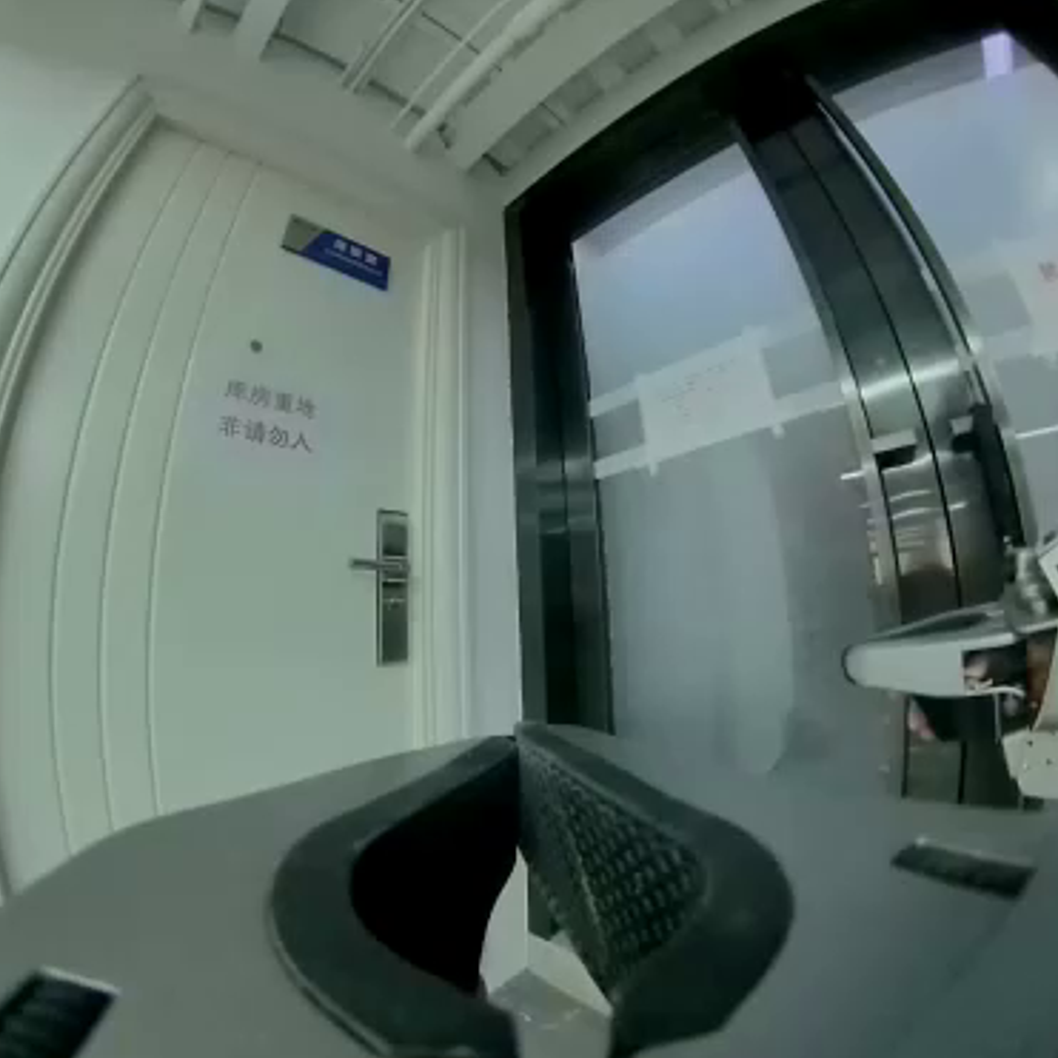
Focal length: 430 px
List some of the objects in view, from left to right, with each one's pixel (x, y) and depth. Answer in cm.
- white paper sign: [258, 417], 77.1 cm
- white paper sign: [720, 394], 92.5 cm

